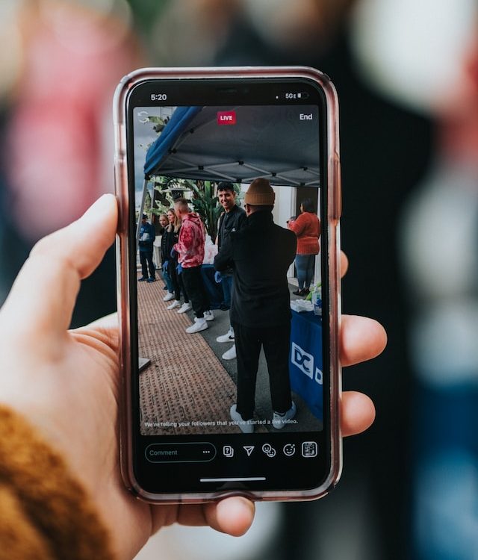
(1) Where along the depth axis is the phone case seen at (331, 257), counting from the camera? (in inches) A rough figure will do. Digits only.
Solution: 9
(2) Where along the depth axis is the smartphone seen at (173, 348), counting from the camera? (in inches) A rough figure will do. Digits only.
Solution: 9
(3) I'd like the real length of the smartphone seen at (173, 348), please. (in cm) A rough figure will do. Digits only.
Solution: 16
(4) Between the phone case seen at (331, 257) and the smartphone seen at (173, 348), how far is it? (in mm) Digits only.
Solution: 70
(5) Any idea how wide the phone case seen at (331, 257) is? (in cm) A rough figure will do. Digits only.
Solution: 8
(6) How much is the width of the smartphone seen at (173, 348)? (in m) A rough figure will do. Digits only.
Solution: 0.08
